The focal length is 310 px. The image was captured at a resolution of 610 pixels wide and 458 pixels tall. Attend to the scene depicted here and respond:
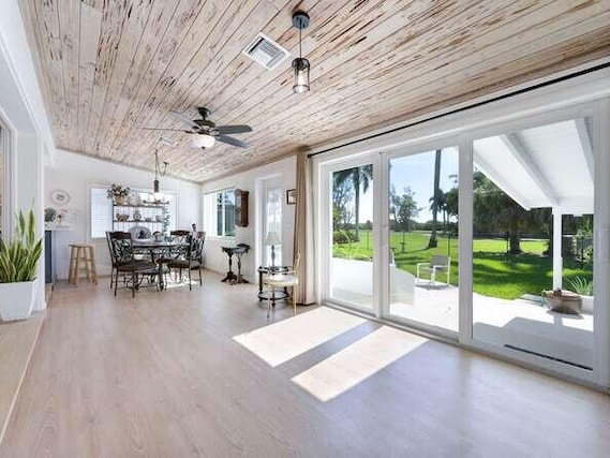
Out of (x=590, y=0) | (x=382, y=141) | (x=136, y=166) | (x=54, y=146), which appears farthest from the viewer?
(x=136, y=166)

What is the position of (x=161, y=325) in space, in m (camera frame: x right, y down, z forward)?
(-1.70, 1.14, 3.55)

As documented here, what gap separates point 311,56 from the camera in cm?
253

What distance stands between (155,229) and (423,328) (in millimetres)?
6783

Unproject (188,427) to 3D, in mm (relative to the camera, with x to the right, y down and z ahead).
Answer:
(-697, 1178, 1799)

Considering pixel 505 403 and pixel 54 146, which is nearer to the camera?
pixel 505 403

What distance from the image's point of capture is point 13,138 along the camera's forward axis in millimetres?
3562

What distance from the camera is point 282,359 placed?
2753 millimetres

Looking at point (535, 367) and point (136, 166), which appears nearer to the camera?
point (535, 367)

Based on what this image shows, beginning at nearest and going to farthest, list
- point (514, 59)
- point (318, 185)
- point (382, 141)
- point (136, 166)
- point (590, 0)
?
point (590, 0) → point (514, 59) → point (382, 141) → point (318, 185) → point (136, 166)

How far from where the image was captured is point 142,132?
4923 millimetres

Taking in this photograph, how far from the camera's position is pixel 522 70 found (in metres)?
2.47

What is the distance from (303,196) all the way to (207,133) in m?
1.73

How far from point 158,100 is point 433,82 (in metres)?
3.02

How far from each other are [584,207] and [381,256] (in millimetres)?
1927

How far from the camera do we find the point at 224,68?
2.81m

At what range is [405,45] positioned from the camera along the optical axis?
2.32 meters

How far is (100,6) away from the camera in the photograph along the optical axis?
7.36 ft

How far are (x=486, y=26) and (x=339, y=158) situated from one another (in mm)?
2365

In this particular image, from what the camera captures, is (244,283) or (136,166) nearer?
(244,283)

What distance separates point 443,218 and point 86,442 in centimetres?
341

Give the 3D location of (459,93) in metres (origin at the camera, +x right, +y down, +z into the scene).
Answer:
(1.41, -1.24, 2.88)

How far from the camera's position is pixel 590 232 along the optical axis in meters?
2.46
